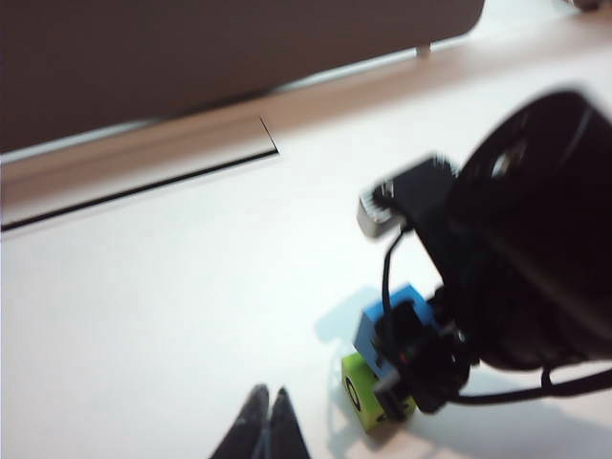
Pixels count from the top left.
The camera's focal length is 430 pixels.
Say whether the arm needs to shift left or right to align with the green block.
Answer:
right
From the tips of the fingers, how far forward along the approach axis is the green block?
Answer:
about 196 mm
